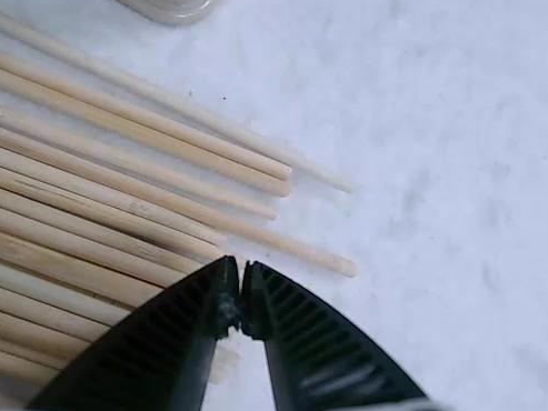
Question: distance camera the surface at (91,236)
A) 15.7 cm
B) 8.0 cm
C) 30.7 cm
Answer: A) 15.7 cm

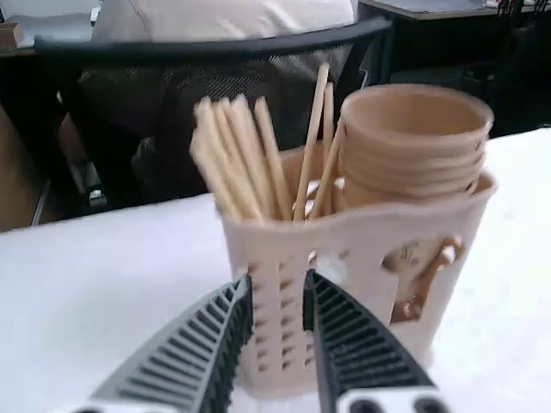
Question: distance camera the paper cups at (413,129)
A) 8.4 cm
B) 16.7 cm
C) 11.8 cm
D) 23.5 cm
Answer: D) 23.5 cm

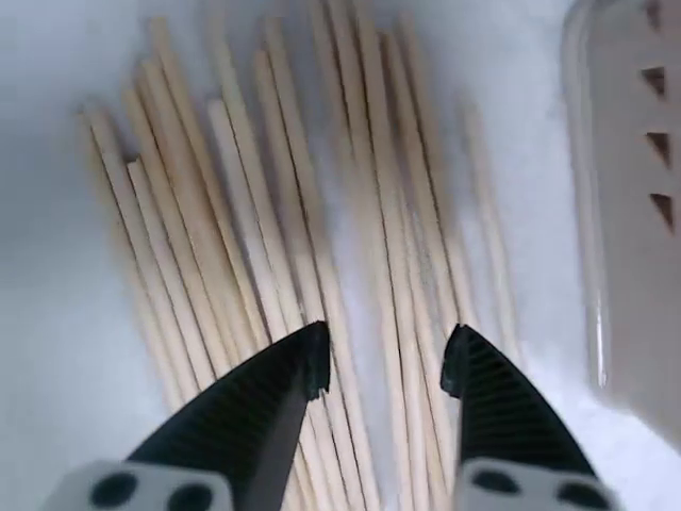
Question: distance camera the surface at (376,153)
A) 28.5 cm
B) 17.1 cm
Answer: B) 17.1 cm

